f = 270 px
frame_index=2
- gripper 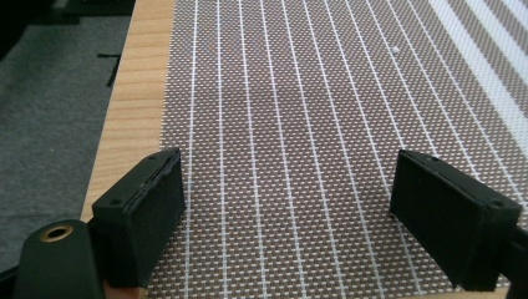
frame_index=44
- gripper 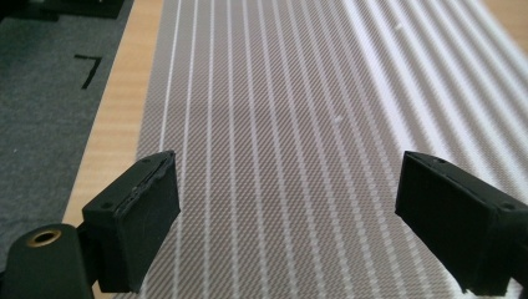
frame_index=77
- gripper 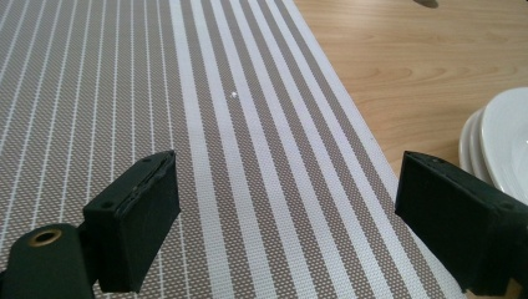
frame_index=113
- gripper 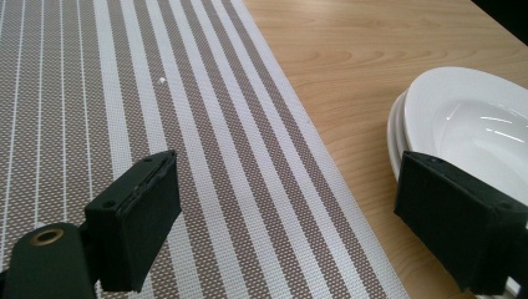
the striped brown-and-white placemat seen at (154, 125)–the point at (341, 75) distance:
187 mm
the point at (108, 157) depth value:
165 mm
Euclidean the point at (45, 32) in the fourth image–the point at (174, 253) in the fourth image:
198 mm
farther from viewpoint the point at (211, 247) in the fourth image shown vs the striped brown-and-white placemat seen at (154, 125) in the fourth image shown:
the striped brown-and-white placemat seen at (154, 125) in the fourth image shown
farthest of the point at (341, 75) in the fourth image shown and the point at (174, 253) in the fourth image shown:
the point at (341, 75) in the fourth image shown
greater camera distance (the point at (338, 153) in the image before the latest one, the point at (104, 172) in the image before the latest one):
the point at (338, 153) in the image before the latest one
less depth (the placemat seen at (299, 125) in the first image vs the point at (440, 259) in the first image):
the point at (440, 259) in the first image
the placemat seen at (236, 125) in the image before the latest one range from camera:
208 mm
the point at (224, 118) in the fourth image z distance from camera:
204 mm
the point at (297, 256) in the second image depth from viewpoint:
128 mm
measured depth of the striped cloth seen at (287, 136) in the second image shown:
161 mm
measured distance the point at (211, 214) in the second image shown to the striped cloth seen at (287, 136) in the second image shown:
63 mm
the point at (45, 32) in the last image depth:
205 mm
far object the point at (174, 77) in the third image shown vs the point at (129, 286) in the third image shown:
the point at (174, 77) in the third image shown
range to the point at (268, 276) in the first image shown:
91 mm
